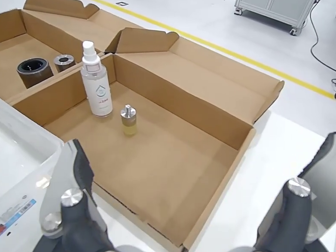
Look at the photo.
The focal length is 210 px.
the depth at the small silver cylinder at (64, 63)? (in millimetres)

410 mm

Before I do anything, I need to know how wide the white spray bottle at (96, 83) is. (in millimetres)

40 mm

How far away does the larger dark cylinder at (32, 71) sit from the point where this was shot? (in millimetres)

350 mm

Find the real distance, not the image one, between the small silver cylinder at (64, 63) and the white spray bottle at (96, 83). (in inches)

5.3 in

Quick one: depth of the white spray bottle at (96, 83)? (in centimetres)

34.1 cm

